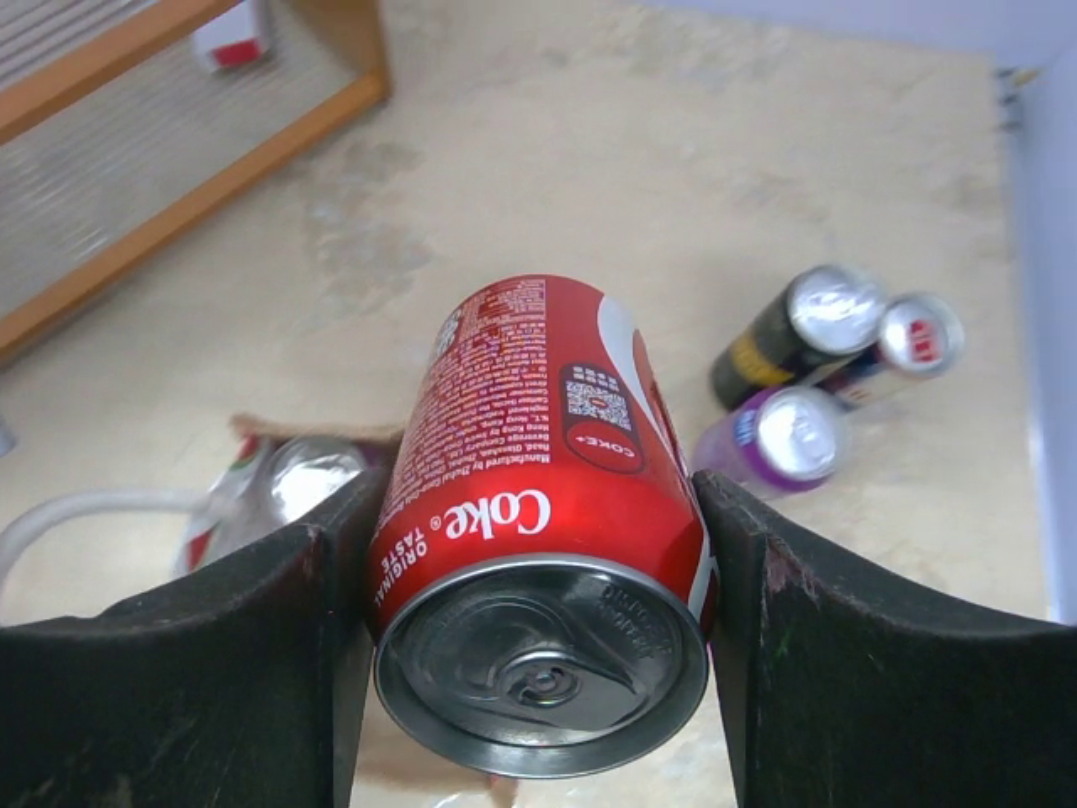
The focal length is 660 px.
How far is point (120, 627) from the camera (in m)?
0.06
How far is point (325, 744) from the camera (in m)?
0.10
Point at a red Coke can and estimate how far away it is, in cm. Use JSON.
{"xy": [539, 457], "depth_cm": 10.6}
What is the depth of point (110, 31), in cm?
34.0
